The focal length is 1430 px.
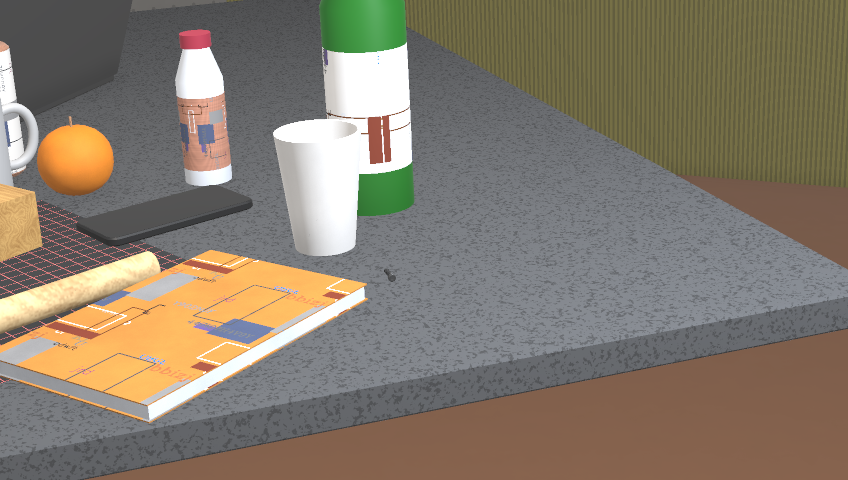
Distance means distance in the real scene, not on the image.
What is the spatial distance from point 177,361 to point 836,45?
3351 mm

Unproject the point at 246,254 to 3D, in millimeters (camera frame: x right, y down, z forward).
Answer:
(-151, 12, 1217)

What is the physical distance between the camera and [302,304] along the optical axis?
107.0 centimetres

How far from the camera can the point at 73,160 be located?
1355mm

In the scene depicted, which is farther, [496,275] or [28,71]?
[28,71]

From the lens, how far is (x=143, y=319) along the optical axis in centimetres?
105.6

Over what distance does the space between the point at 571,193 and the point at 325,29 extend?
0.275 m

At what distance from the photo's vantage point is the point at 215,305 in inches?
42.36

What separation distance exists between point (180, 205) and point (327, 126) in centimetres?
18.4

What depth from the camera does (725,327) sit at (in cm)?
104.9

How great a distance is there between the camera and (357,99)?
1261 millimetres

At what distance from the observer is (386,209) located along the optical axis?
4.257 feet

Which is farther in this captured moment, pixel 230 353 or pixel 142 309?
pixel 142 309

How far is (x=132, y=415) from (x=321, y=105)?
799 mm

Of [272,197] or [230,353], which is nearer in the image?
[230,353]

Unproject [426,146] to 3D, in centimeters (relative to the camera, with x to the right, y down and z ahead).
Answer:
(0.3, -9.8, 150.1)

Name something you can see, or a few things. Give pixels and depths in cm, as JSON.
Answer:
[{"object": "phone", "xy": [163, 215], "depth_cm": 129.8}, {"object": "book", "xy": [176, 333], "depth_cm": 102.9}]

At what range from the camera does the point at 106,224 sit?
128.1cm
